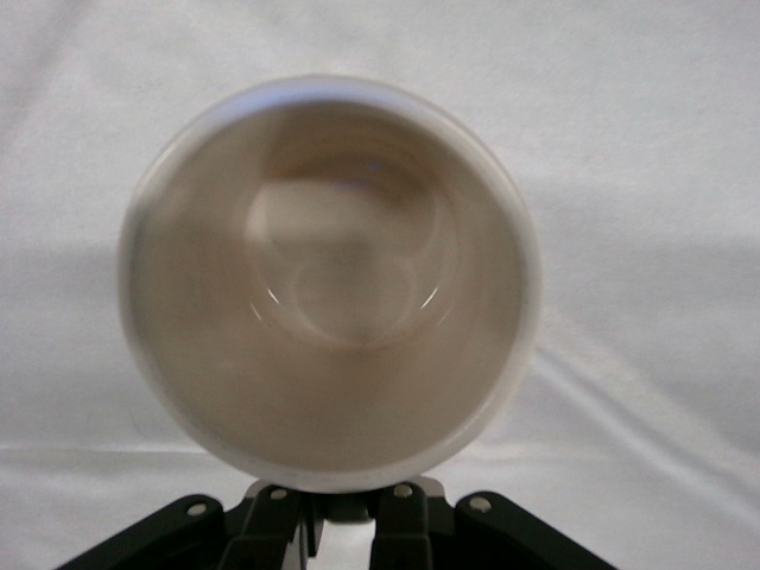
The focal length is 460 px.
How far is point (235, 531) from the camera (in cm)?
10.8
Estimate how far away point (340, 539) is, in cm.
26.1
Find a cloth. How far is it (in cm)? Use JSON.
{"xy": [615, 107], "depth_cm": 20.8}
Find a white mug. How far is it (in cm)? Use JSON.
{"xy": [330, 287], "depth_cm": 18.3}
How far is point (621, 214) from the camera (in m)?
0.216
